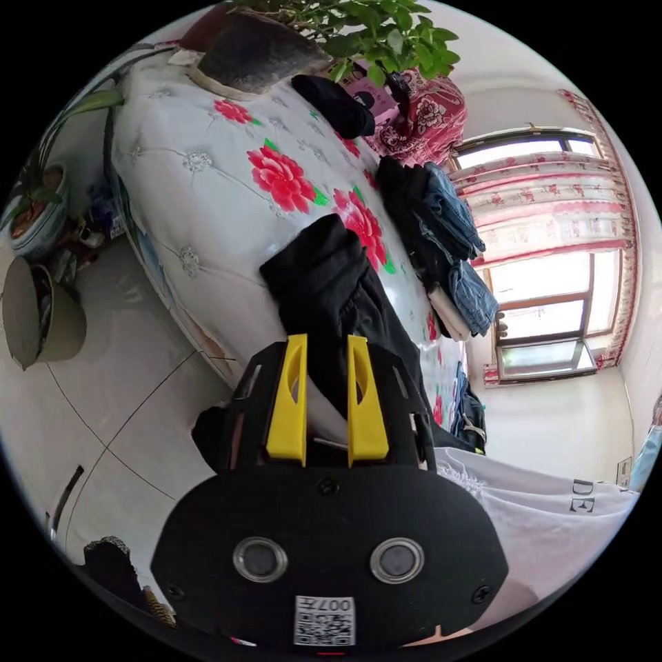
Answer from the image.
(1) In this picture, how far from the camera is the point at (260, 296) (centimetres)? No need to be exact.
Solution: 21
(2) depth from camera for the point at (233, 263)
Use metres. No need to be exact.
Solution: 0.18
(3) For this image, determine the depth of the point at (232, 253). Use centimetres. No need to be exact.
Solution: 18
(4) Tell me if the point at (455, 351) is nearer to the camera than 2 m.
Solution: Yes
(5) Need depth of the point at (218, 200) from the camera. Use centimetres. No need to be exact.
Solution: 16
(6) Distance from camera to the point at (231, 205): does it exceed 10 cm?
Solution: Yes
